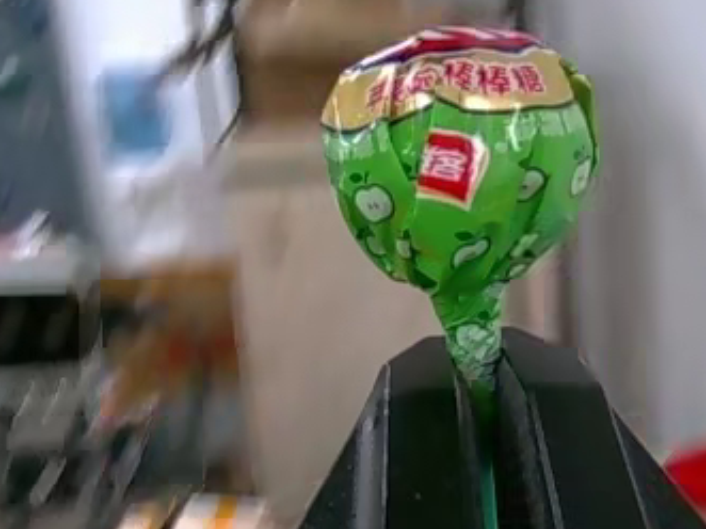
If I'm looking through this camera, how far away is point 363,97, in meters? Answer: 0.091 m
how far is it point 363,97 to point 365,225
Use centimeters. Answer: 1.4 cm
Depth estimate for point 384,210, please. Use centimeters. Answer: 8.6 cm
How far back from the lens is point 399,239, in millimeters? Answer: 86 mm
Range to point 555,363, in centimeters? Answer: 8.5 cm
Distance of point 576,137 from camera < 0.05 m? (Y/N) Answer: N
